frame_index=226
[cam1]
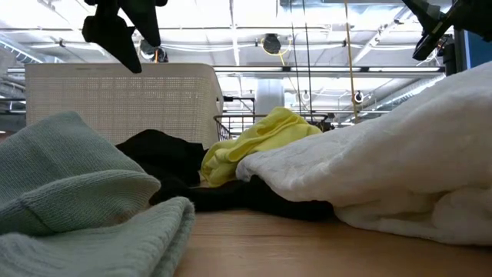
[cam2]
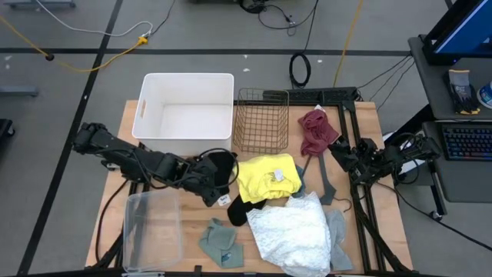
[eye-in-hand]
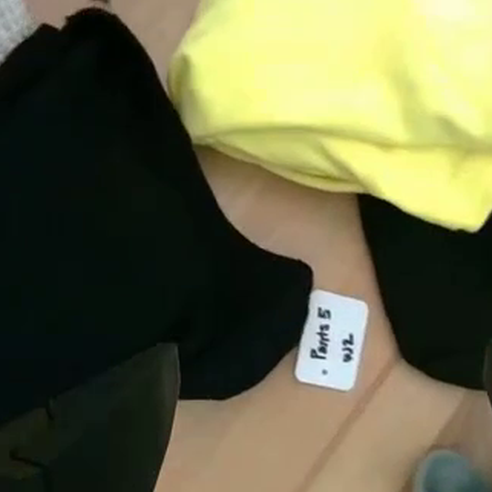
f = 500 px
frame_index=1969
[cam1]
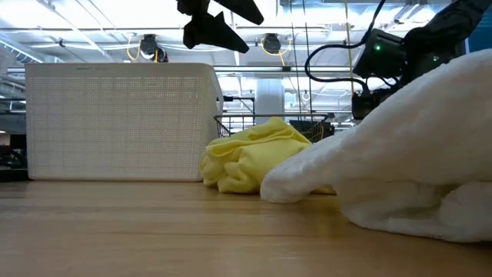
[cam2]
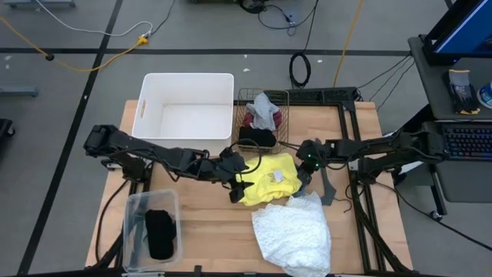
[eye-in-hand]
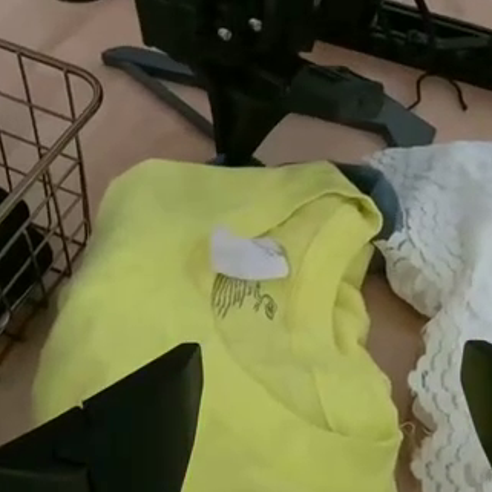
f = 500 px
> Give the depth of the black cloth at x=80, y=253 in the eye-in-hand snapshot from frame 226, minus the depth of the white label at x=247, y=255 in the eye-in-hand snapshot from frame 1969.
-7.3 centimeters
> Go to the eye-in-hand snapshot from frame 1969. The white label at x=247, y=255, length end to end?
4.6 centimeters
